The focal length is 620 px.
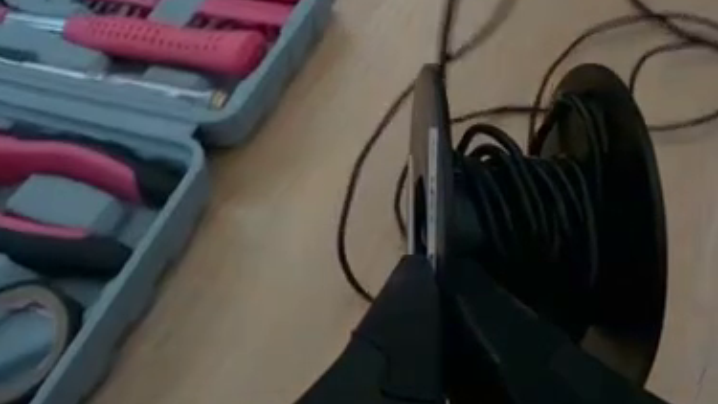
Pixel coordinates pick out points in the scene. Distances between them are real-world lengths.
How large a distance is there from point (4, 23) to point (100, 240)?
166 mm

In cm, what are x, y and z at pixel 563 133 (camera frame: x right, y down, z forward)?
(4.8, -1.6, 14.2)

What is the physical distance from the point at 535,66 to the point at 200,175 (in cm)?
15.4

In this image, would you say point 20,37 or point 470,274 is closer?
point 470,274

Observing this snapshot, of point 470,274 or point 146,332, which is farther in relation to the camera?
point 146,332

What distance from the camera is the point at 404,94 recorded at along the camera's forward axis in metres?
0.275

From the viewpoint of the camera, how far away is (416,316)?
8.2 cm

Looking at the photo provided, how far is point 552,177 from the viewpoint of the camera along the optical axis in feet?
0.434

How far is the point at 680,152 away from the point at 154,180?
0.204 m

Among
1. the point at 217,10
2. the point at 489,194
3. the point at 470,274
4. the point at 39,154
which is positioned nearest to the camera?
the point at 470,274

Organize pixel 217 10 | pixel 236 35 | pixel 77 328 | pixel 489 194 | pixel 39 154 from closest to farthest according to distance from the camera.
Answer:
pixel 489 194 → pixel 77 328 → pixel 39 154 → pixel 236 35 → pixel 217 10

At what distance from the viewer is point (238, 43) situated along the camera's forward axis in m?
0.271

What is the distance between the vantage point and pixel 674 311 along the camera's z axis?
19.9 cm

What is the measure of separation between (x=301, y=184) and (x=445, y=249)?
153mm

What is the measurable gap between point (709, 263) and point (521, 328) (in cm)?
16.3

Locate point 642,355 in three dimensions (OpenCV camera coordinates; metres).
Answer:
(0.054, 0.029, 0.116)

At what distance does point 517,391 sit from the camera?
0.065 metres

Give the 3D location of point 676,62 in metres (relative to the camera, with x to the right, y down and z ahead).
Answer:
(0.140, -0.062, 0.265)

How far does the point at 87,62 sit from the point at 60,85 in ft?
0.076

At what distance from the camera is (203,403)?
0.667 ft

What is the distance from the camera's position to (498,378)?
0.230 feet

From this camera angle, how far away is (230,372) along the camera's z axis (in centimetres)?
20.8

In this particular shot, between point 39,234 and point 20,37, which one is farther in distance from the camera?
point 20,37
